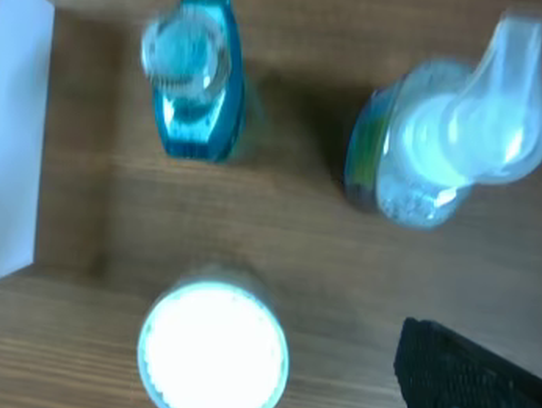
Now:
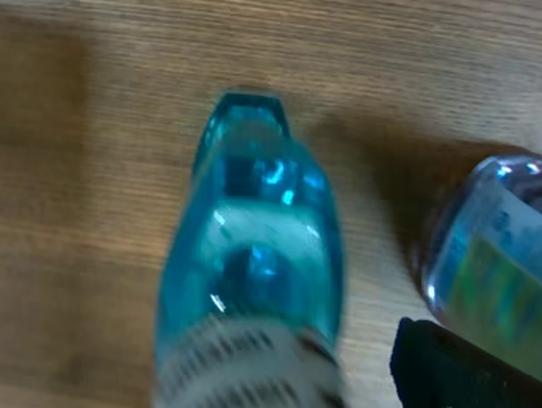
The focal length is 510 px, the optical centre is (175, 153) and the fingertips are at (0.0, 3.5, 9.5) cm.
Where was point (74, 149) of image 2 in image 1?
[110, 100]
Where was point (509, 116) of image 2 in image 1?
[381, 68]
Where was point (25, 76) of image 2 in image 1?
[81, 54]
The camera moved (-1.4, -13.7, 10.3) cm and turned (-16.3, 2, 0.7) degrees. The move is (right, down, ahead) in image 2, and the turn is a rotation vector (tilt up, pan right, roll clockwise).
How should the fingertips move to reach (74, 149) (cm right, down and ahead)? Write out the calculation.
Match in image 1: (110, 100)
Lens distortion: small
Corrected for the turn = (110, 100) rotated by (16.3, -2, -0.7) degrees = (85, -55)
Parallax in y = -55 − 149 = -204 px
Pixels from centre = -55 − 153 = -208 px
Depth = (focal length × move down − pixels from centre × move ahead) ÷ parallax = (510 × (-13.7) − (-208) × 10.3) ÷ (-204) = (-6987 − (-2142.4)) ÷ (-204) = -4844.6 ÷ (-204) = 23.7 cm
Right of the camera = (x − centre x) × depth ÷ focal length = (74 − 175) × 23.7 ÷ 510 = -4.7 cm
Down from the camera = (y − centre y) × depth ÷ focal length = (149 − 153) × 23.7 ÷ 510 = -0.2 cm
From the fingertips = (right, down, depth) − fingertips = (-4.7, -0.2, 23.7) − (0.0, 3.5, 9.5) = (-4.7, -3.7, 14.2) cm
Is that point where the fingertips would close? no
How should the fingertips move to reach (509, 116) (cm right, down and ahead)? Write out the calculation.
Match in image 1: (381, 68)
Lens distortion: small
Corrected for the turn = (381, 68) rotated by (16.3, -2, -0.7) degrees = (377, -93)
Parallax in y = -93 − 116 = -209 px
Pixels from centre = -93 − 153 = -246 px
Depth = (focal length × move down − pixels from centre × move ahead) ÷ parallax = (510 × (-13.7) − (-246) × 10.3) ÷ (-209) = (-6987 − (-2533.8)) ÷ (-209) = -4453.2 ÷ (-209) = 21.3 cm
Right of the camera ≈ 14.1 cm
Down from the camera ≈ -1.6 cm
From the fingertips = (right, down, depth) − fingertips = (14.1, -1.6, 21.3) − (0.0, 3.5, 9.5) = (14.1, -5.1, 11.8) cm
Is that point where the fingertips would close? no
